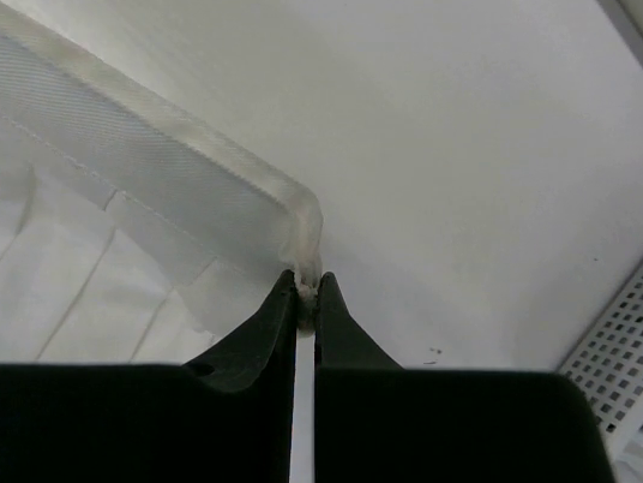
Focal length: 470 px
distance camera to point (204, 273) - 30.2 centimeters
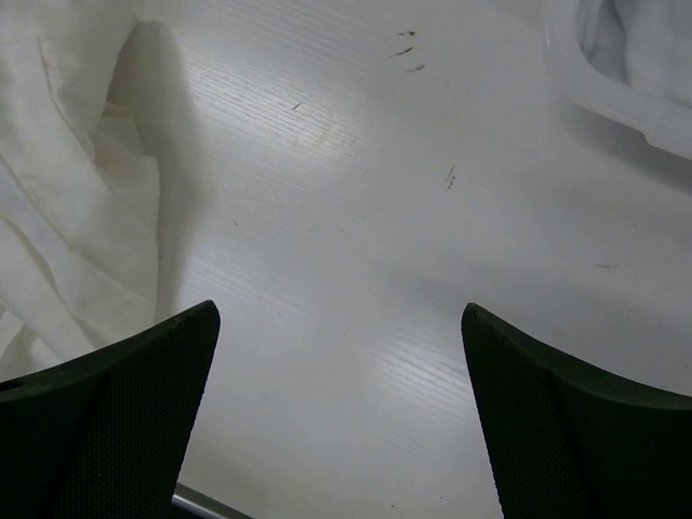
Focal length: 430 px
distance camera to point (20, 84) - 24.3 centimeters
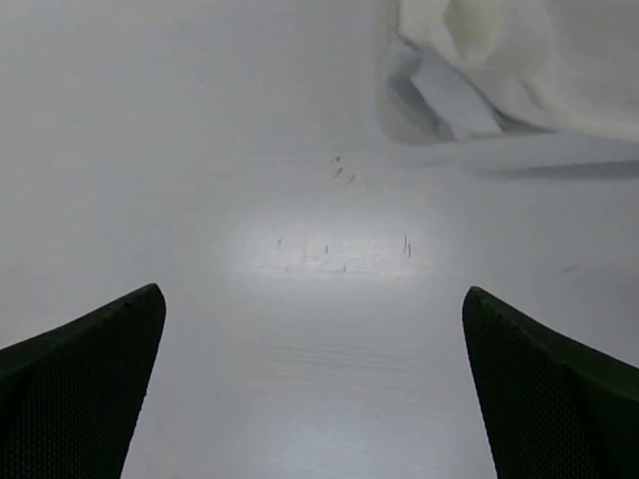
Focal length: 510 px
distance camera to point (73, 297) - 58.3 centimeters
